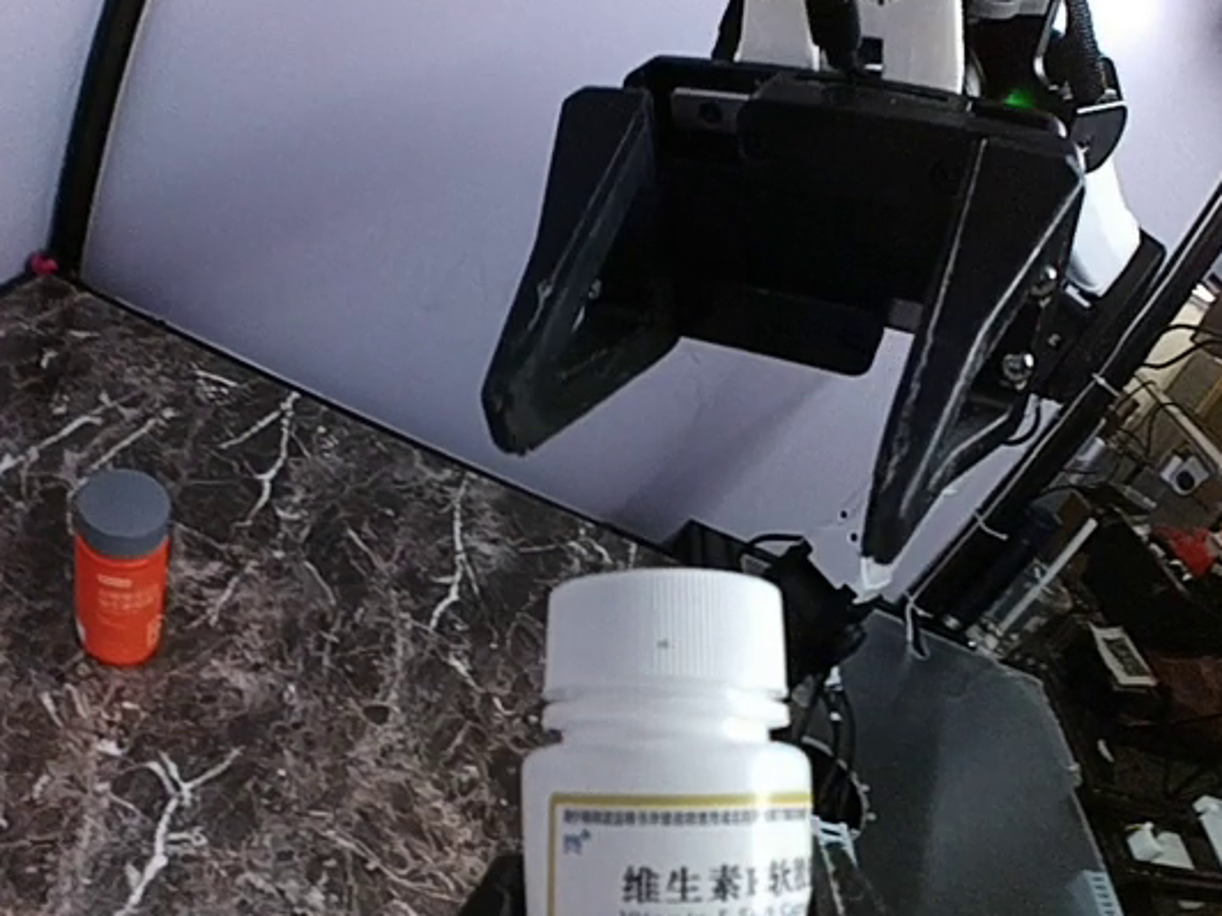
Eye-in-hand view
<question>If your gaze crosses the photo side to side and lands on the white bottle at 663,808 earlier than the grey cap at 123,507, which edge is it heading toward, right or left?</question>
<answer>left</answer>
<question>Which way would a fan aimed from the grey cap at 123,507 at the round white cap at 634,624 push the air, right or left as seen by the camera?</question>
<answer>right</answer>
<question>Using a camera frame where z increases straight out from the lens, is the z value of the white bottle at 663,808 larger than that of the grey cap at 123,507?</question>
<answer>no</answer>
